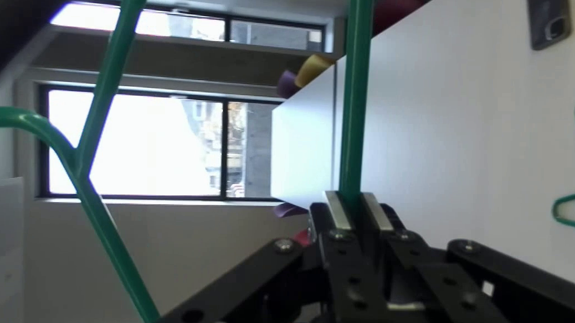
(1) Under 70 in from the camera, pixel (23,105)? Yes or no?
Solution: No
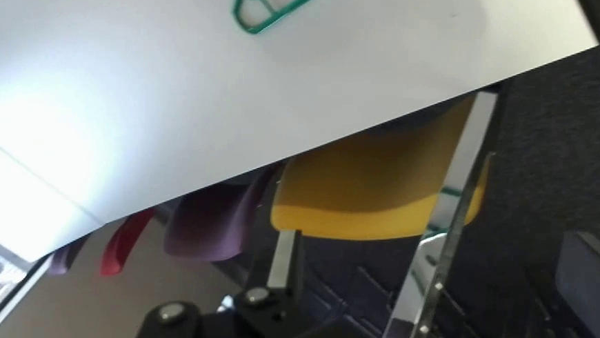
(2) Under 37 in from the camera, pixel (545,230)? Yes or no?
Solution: No
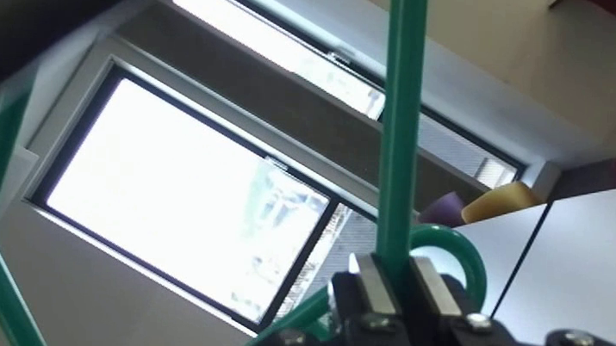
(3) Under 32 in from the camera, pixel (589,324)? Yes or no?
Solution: No
